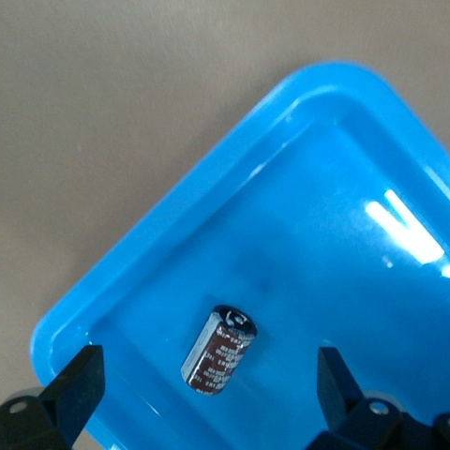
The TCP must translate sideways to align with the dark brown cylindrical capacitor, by 0.8 centimeters to the right.
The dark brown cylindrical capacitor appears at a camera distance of 20.5 centimeters.
